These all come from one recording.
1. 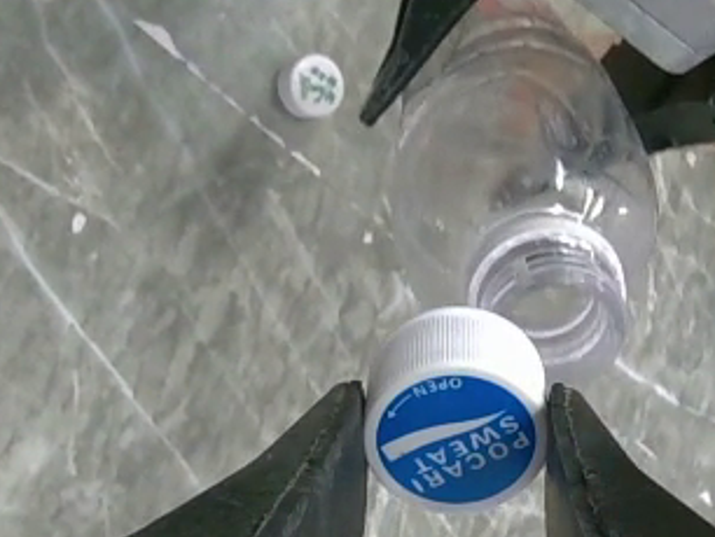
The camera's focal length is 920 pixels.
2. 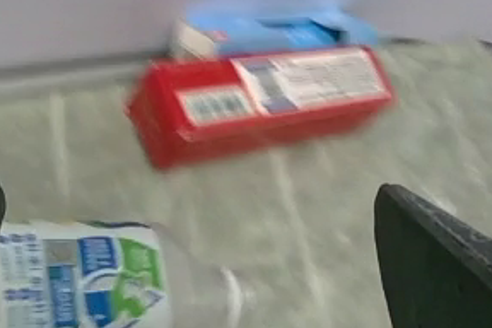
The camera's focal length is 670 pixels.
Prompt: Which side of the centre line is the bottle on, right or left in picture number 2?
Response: Left

